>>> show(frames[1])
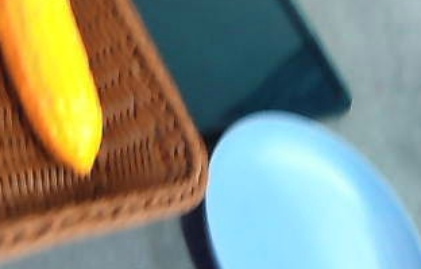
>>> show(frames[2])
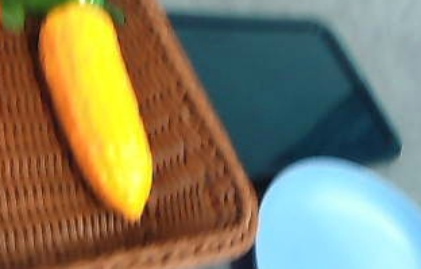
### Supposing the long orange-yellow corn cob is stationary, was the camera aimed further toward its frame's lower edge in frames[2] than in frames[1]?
no

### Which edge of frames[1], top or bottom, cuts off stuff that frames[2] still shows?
top

